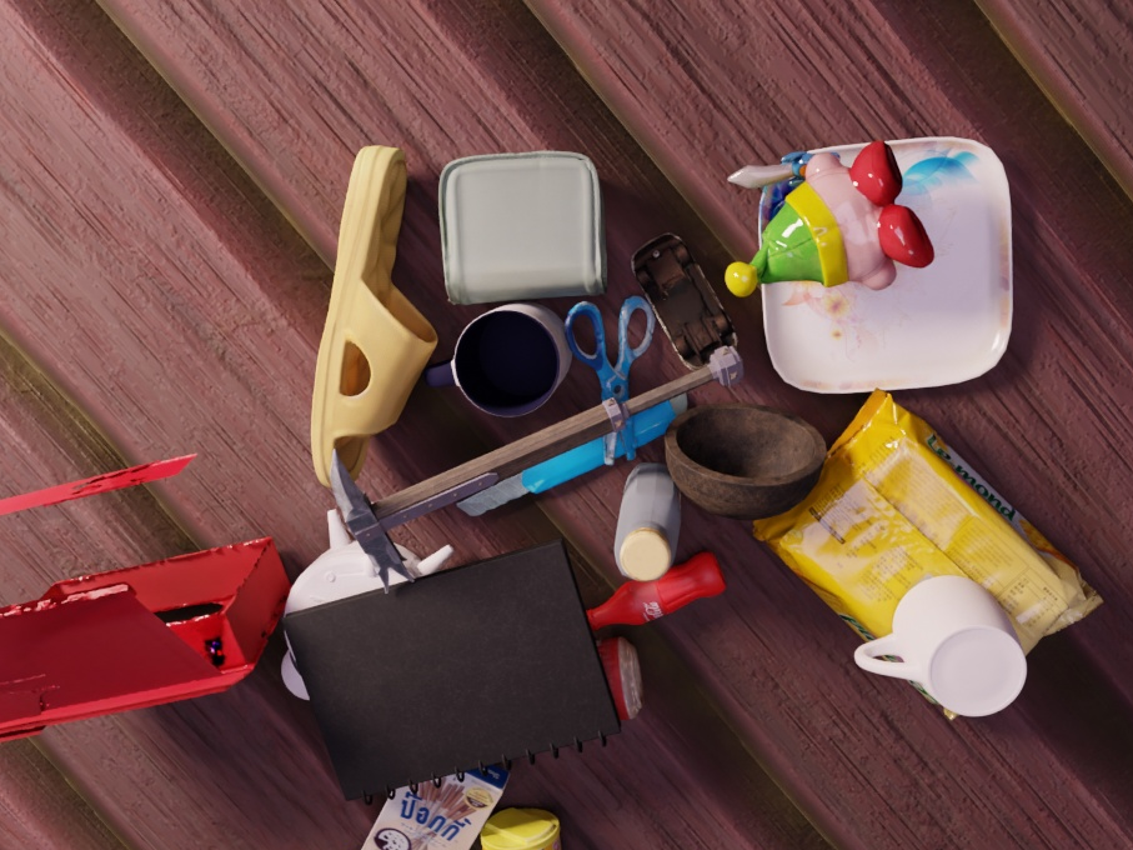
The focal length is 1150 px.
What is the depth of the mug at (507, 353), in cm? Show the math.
Edge pixels: (553, 312), (470, 403)
Actual size ≈ 9.4 cm
Apparent size = √((553 - 470)² + (403 - 312)²) = 123 px
Depth = focal length × actual size / apparent size = 1150 × 9.4 / 123 = 87.9 cm
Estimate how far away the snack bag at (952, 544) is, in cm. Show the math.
Edge pixels: (817, 480), (1025, 681)
Actual size ≈ 22.6 cm
Apparent size = √((1025 - 817)² + (681 - 480)²) = 289 px
Depth = focal length × actual size / apparent size = 1150 × 22.6 / 289 = 89.9 cm
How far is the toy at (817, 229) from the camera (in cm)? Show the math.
Edge pixels: (730, 264), (932, 262)
Actual size ≈ 14.6 cm
Apparent size = √((932 - 730)² + (264 - 262)²) = 202 px
Depth = focal length × actual size / apparent size = 1150 × 14.6 / 202 = 83.1 cm
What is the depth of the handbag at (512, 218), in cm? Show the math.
Edge pixels: (439, 226), (603, 226)
Actual size ≈ 12.5 cm
Apparent size = 603 - 439 = 164 px
Depth = focal length × actual size / apparent size = 1150 × 12.5 / 164 = 87.7 cm
